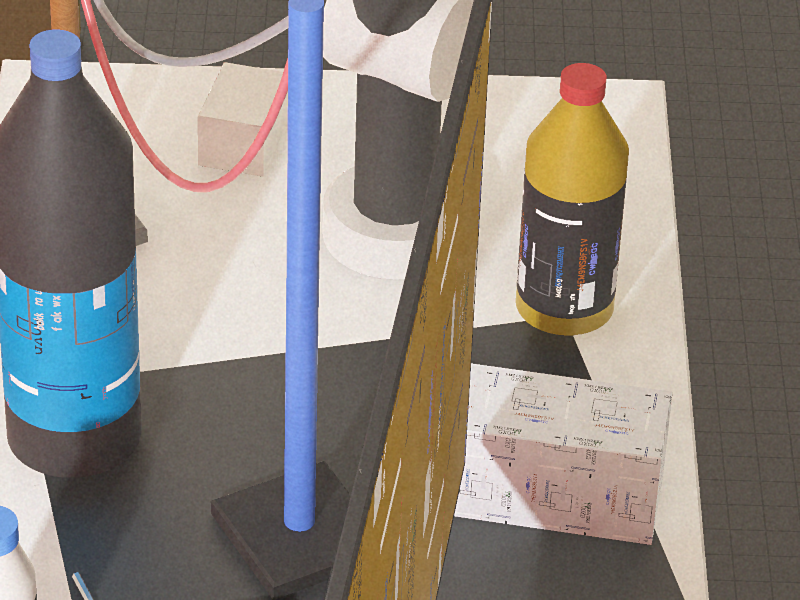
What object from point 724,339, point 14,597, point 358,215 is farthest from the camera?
point 724,339

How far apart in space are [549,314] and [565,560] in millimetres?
221

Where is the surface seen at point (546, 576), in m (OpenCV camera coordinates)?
(0.092, 0.173, 1.981)

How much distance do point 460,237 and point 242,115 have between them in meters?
0.603

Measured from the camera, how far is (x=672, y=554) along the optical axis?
6.562 feet

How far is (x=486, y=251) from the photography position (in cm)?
222.7

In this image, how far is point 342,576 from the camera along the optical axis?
1.351 m

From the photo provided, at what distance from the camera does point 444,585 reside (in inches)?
77.66

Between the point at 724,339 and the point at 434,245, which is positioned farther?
the point at 724,339

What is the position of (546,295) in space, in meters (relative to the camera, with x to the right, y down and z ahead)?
(0.099, -0.003, 2.141)

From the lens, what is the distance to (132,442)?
2051 mm

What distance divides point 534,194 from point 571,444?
210mm

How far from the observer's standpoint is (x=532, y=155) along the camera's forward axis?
208.7 centimetres

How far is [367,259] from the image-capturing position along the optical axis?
2187mm

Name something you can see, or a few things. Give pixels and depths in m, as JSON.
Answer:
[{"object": "bottle", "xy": [67, 271], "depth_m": 1.926}]

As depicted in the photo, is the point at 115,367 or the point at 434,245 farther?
the point at 115,367

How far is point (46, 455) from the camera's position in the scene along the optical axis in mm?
2027

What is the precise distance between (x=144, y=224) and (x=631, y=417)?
433 mm
